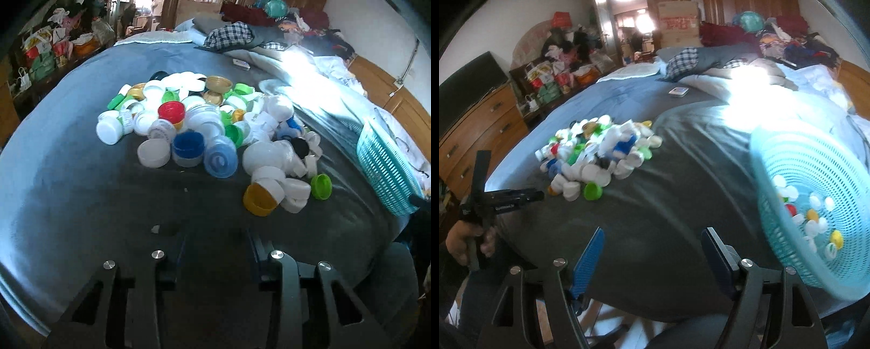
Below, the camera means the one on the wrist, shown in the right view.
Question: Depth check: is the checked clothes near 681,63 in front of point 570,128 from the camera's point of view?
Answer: No

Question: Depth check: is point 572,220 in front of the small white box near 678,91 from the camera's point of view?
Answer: Yes

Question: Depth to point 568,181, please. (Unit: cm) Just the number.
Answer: 28

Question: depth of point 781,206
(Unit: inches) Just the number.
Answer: 5

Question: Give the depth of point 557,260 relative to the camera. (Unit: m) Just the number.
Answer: 0.07

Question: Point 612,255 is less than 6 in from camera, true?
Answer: No

